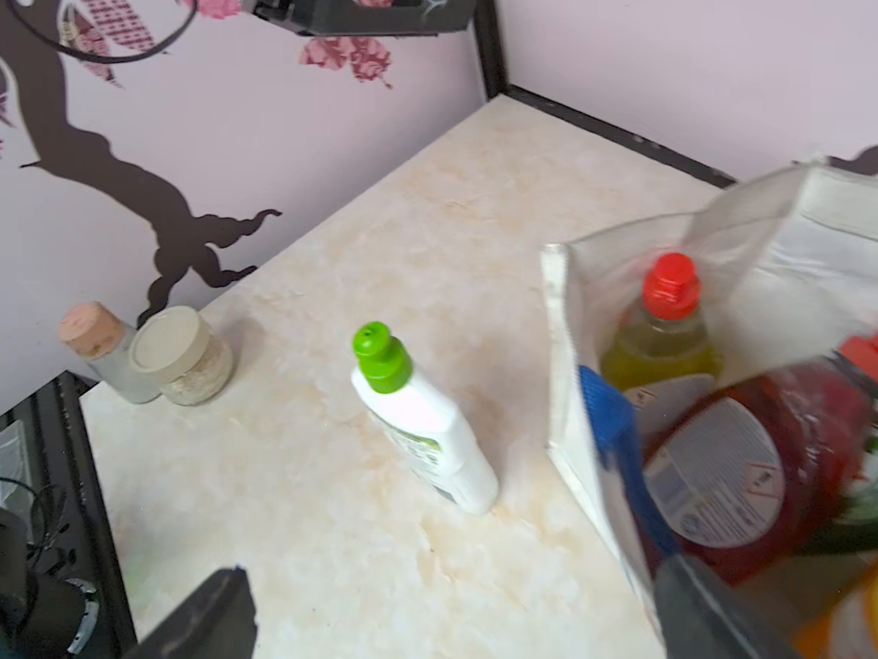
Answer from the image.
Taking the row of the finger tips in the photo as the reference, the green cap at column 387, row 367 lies above it.
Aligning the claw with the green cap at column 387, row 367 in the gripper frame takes 4.3 cm left and 7.7 cm down.
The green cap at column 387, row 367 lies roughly 21.1 cm from the fingertips.
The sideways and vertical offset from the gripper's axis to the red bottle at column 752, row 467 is 17.5 cm right and 12.7 cm down.
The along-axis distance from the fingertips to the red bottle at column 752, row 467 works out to 16.8 cm.
